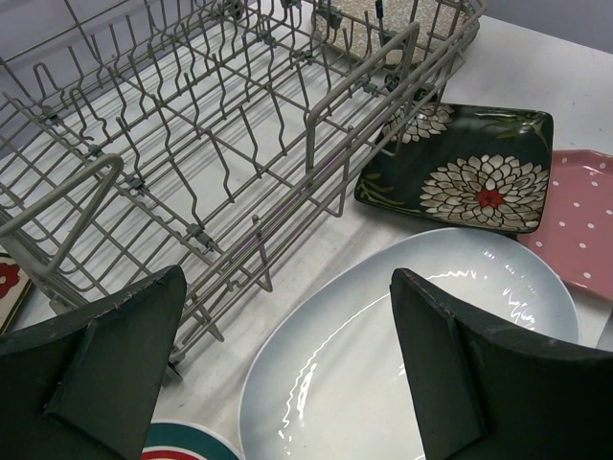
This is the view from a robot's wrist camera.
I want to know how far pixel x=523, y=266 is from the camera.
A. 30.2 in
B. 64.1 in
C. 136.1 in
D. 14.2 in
D.
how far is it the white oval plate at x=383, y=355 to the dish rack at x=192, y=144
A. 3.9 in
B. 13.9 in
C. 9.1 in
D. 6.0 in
B.
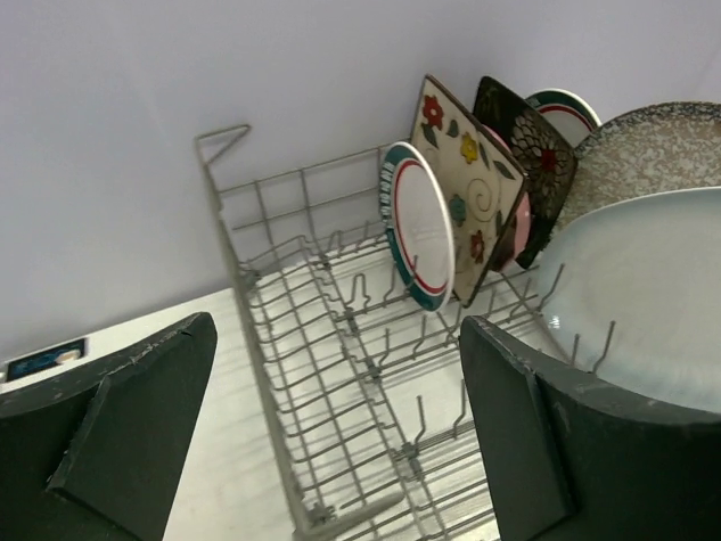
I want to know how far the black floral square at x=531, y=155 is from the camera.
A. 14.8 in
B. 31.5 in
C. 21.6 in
C.
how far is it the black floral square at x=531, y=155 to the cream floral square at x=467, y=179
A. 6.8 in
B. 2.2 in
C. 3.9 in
C.
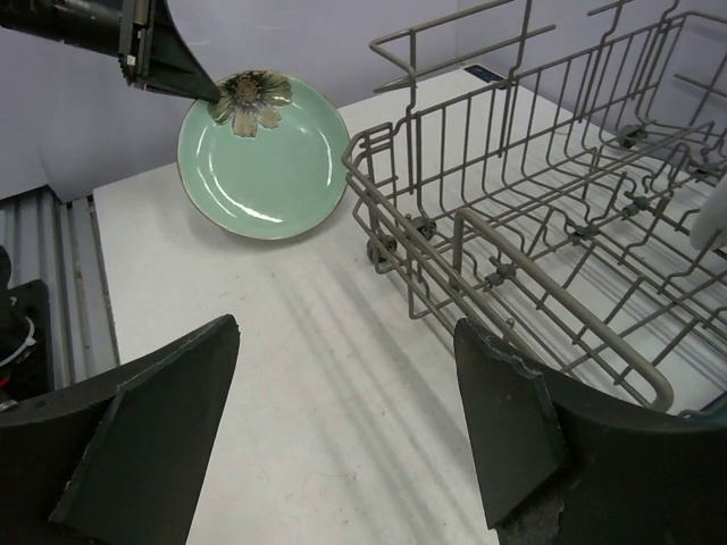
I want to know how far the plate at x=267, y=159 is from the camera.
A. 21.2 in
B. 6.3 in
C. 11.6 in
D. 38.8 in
A.
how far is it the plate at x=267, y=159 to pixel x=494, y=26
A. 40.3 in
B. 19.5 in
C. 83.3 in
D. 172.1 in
B.
